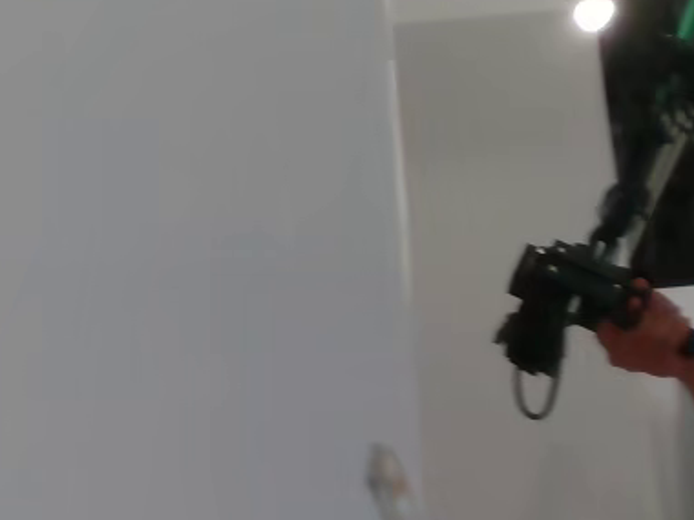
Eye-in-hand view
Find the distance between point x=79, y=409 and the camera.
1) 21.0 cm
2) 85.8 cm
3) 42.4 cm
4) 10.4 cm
2) 85.8 cm
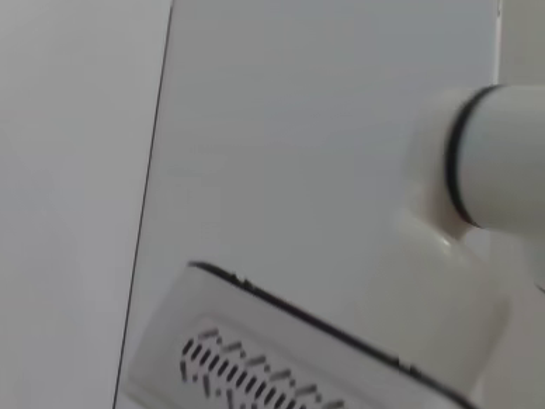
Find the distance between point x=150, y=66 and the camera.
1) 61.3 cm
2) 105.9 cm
2) 105.9 cm
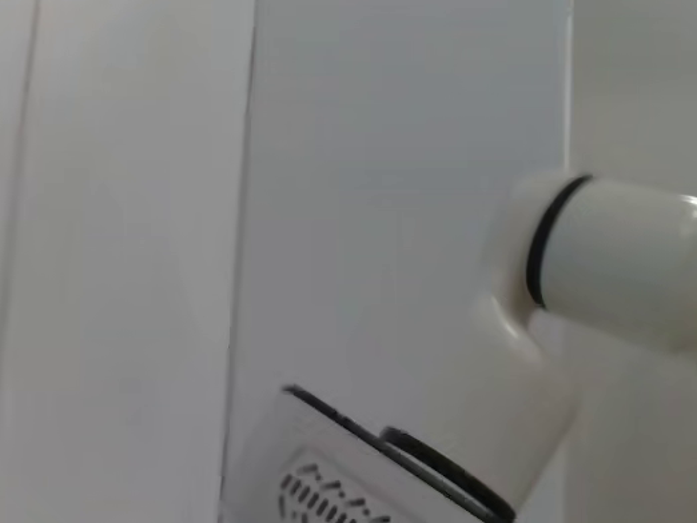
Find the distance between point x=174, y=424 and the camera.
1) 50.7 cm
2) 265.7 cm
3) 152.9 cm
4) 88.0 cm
4) 88.0 cm
